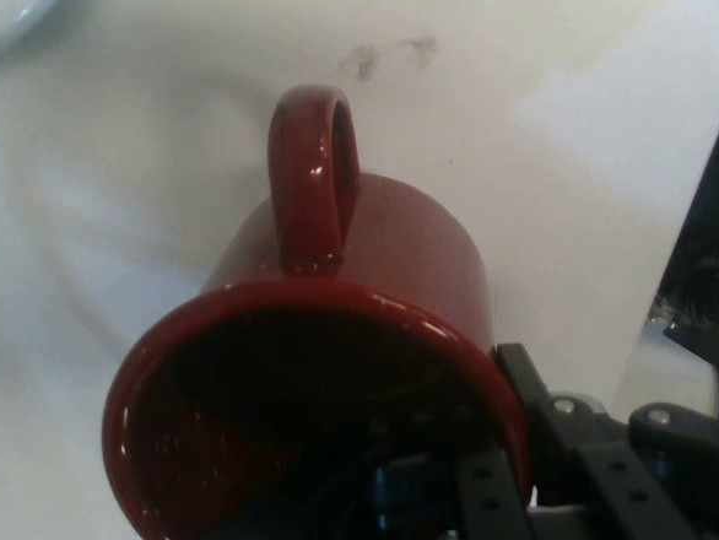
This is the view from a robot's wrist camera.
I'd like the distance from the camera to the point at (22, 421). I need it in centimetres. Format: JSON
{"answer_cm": 30.9}
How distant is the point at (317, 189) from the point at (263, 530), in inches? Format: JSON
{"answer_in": 2.3}
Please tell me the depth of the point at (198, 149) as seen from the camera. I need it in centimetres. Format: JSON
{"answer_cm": 26.8}
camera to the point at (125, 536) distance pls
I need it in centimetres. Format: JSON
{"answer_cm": 33.0}
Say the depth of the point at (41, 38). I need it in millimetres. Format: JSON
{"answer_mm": 254}
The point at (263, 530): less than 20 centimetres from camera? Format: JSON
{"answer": true}
